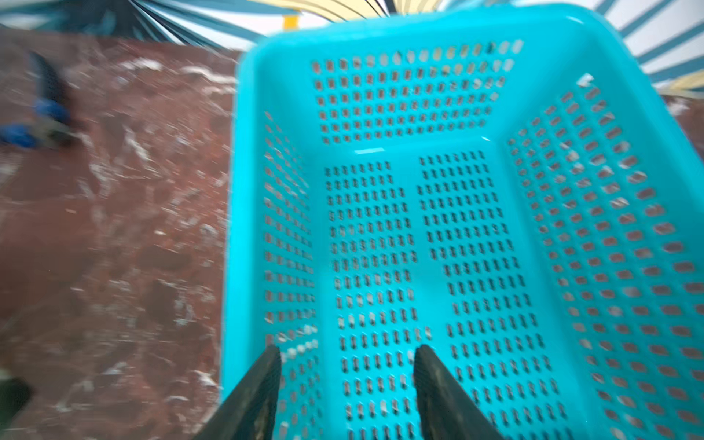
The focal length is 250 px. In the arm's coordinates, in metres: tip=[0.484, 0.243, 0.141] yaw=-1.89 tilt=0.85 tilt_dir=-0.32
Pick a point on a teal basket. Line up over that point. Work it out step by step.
Teal basket: at (468, 206)
Spot straight below the gripper: (345, 339)
Gap right in the image ≈ 0.119 m
Gap up in the image ≈ 0.111 m
Image right, in the arm's axes = (cos(yaw), sin(yaw)) = (cos(-1.89), sin(-1.89)) = (-0.314, -0.949)
Image up, in the arm's axes = (-sin(yaw), cos(yaw)) = (0.949, -0.314)
Move = gap right * image right + gap up * image up = 0.119 * (-0.314, -0.949) + 0.111 * (0.949, -0.314) = (0.068, -0.148) m
Goal = tip + move = (0.484, 0.243) + (0.068, -0.148) = (0.552, 0.095) m
Length of the move = sqrt(0.068^2 + (-0.148)^2) = 0.163 m
Lined up to begin with (within 0.02 m)? 0.163 >= 0.02, so no
